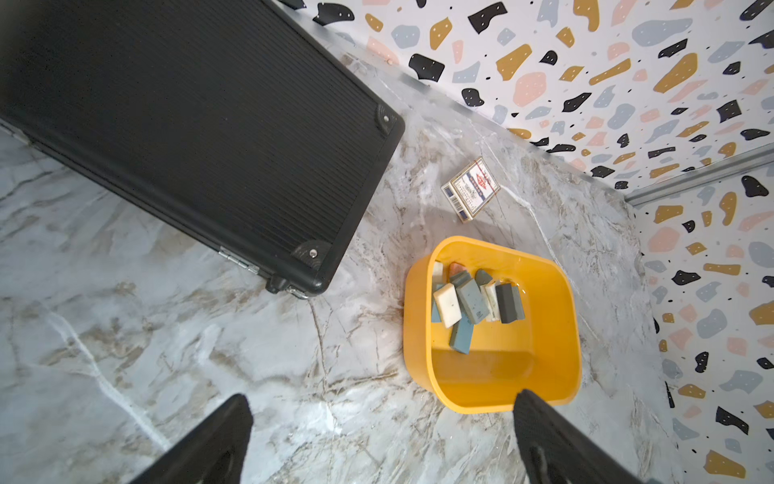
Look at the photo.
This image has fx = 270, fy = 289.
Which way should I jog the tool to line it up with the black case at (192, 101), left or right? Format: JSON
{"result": "left"}
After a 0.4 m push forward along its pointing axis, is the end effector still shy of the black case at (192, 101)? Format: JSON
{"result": false}
